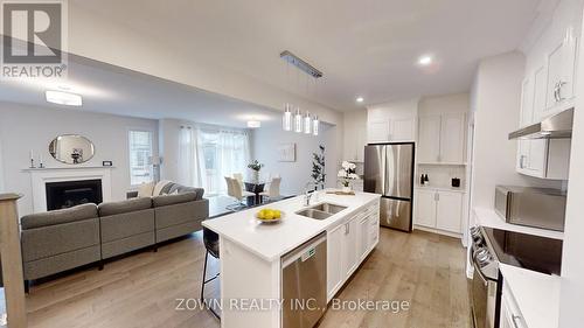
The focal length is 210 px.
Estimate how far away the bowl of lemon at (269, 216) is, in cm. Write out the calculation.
Edge pixels: (256, 215), (282, 215)
True span ≈ 23.6 cm
Span in pixels = 282 − 256 = 26 px
Depth = focal length × true span ÷ span in pixels = 210 × 23.6 ÷ 26 = 190.6 cm
